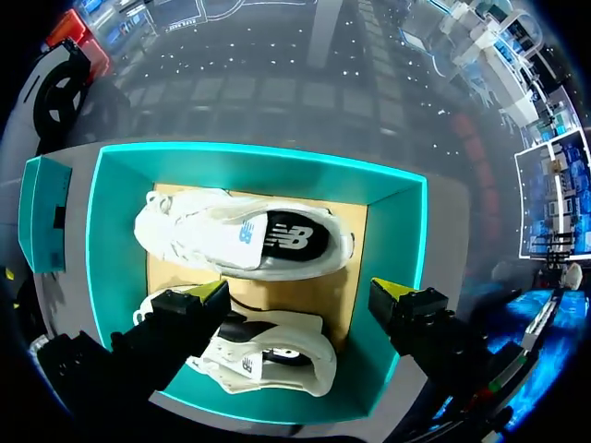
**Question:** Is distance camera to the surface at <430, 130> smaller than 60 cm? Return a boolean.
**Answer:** true

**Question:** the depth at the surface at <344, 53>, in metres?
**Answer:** 0.330

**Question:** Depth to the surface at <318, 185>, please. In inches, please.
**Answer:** 8.4

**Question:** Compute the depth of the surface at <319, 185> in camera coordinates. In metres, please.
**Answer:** 0.213

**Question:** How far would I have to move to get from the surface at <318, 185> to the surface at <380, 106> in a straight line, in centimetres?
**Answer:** 25.2

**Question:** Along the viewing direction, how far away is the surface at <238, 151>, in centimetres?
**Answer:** 14.8

